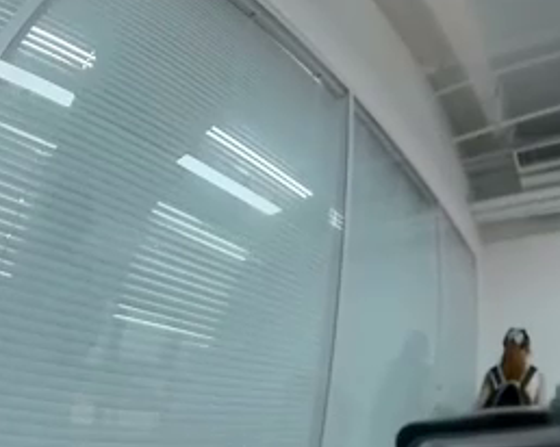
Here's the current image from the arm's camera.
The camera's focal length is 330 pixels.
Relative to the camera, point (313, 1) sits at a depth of 5 ft.
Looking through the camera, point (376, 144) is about 5 ft away.
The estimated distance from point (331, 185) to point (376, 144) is 2 ft.
